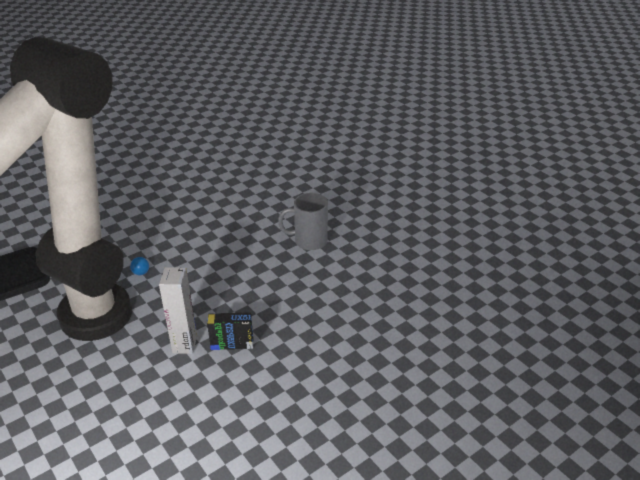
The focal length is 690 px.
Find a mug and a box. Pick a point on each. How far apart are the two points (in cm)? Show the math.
Mug: at (308, 222), depth ~ 150.9 cm
Box: at (230, 331), depth ~ 129.1 cm
Gap across the image ~ 25.4 cm
Depth gap = 150.9 - 129.1 = 21.8 cm
Distance = sqrt(gap across the image**2 + depth gap**2) = sqrt(25.4**2 + 21.8**2) = 33.5 cm
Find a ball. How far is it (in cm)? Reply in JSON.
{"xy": [139, 266], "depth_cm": 146.6}
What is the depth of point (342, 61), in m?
2.35
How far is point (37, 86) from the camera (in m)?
1.08
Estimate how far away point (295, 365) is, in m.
1.29
